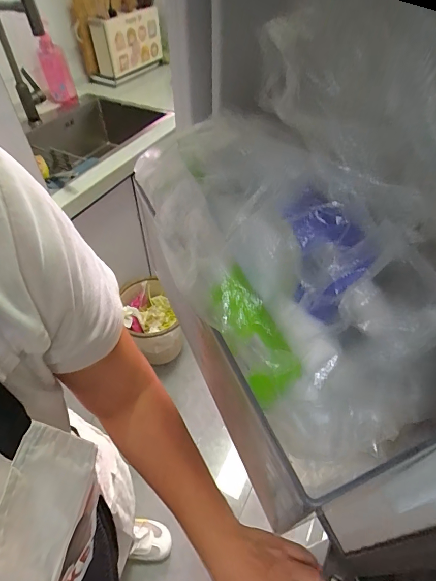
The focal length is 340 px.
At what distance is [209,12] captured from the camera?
203 millimetres

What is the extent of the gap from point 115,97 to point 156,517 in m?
1.600

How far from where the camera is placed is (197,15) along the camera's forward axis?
0.684 feet

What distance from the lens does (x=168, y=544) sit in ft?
3.475

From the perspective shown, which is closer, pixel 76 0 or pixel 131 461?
pixel 131 461

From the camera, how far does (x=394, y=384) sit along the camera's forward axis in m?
0.153

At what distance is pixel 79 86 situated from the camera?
1398 millimetres

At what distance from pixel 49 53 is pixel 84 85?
19.0 cm

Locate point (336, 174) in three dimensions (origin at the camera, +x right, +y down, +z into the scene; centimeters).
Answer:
(4.4, -4.3, 12.7)

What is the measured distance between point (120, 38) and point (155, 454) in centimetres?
151.5

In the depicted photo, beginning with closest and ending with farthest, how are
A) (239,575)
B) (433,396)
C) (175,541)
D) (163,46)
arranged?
(433,396) → (239,575) → (175,541) → (163,46)

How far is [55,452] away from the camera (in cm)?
22.0

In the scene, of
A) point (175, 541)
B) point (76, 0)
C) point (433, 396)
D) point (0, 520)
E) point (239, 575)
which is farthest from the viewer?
point (76, 0)

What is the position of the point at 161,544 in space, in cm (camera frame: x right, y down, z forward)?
(-17.3, 78.2, 105.1)

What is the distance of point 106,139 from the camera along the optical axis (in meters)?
1.496

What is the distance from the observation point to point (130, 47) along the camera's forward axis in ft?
4.657

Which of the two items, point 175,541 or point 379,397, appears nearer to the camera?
point 379,397

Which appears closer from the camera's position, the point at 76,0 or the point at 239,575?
the point at 239,575

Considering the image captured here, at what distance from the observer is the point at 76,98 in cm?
138.9

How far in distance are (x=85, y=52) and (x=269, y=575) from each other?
1.700 meters

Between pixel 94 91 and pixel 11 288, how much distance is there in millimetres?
1549

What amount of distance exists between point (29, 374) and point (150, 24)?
171.4 cm

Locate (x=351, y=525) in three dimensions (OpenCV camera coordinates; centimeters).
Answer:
(13.2, 23.3, 33.8)
